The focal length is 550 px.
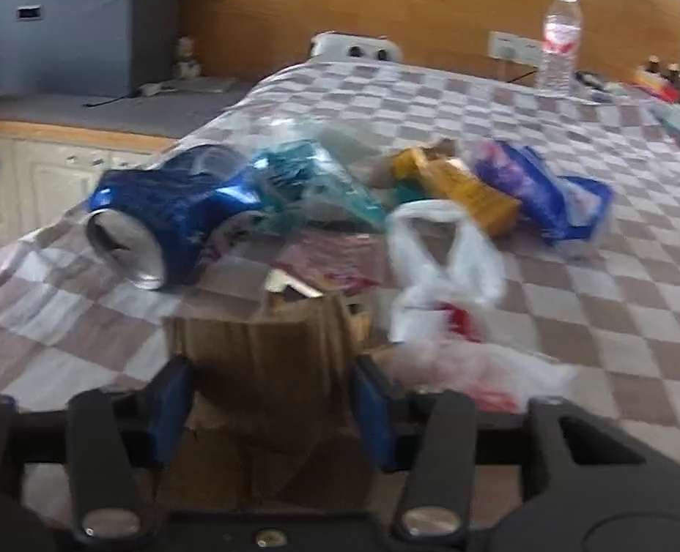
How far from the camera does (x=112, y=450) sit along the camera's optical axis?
0.242 ft

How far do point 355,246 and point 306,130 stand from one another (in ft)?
0.349

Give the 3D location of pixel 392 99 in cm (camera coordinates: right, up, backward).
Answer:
(7.7, 24.5, -73.5)

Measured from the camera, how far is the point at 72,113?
1291 mm

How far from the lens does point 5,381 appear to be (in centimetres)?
19.9

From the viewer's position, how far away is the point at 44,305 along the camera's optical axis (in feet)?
0.813

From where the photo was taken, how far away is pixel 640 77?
1.457m

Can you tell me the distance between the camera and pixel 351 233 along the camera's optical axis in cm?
31.3

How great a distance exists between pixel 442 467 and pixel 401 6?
1.686 metres

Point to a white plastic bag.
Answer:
[438, 258]

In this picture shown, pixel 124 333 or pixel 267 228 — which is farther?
pixel 267 228

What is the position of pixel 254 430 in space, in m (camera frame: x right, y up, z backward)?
(-0.021, -0.040, -0.136)

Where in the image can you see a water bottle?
(560, 39)

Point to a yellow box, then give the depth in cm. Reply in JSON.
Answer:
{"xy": [462, 178], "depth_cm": 37.3}

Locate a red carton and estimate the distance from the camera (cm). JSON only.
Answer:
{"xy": [330, 264], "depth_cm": 28.1}

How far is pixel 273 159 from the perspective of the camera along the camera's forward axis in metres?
0.348

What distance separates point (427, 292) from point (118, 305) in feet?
0.496

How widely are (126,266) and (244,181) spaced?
0.087 metres

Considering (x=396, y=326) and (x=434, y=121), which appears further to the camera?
(x=434, y=121)

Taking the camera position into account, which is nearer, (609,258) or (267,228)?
(267,228)

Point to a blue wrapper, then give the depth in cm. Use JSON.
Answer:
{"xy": [541, 185], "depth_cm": 37.3}

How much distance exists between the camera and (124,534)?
0.054 meters
